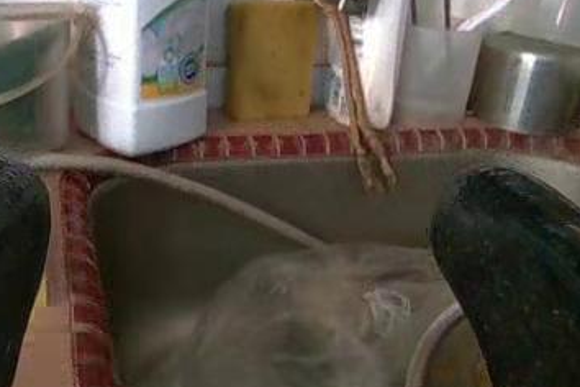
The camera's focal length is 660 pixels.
[request] Set the gripper width for the yellow sponge: how wide is it? Use millimetres. Reply in plain English.
[reply] 68 mm or so.
[request] What depth does the camera see the yellow sponge at? Use millimetres. Reply in plain English.
[reply] Approximately 498 mm.
